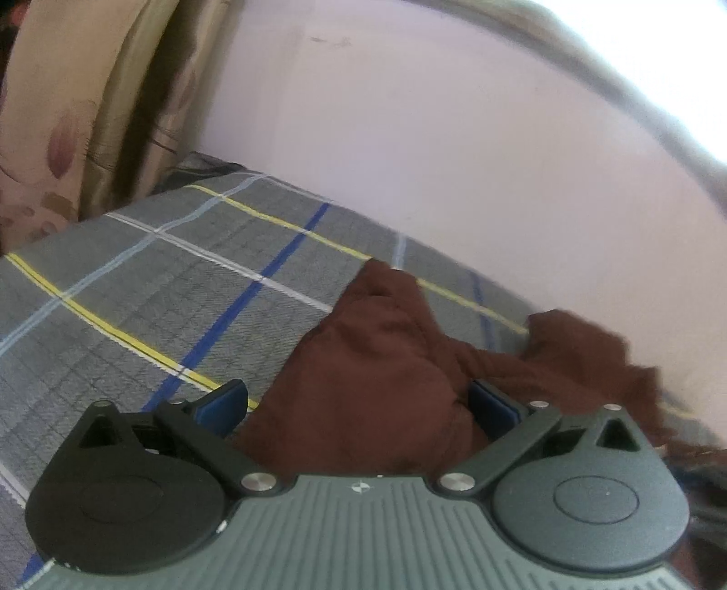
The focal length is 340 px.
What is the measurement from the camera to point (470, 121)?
370mm

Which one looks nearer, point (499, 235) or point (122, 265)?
point (122, 265)

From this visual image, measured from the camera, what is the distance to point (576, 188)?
1.217 feet

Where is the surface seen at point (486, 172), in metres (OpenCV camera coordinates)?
(0.156, -0.157, 0.394)

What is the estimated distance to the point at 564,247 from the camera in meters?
0.408

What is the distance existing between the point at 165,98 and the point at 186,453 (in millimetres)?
448

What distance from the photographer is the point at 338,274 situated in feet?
0.967

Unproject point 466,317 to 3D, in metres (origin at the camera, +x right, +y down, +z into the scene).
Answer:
(0.103, 0.022, 0.328)

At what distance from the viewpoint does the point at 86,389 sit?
11.5 cm

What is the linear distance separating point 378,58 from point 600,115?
30.0 cm

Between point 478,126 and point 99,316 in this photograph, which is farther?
point 478,126

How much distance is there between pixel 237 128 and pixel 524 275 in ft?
1.510

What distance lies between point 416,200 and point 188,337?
0.341m

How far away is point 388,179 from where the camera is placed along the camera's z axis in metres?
0.425

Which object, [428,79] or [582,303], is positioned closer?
[428,79]

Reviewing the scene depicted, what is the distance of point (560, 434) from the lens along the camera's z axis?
79mm

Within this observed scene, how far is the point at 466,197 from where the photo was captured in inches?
16.29
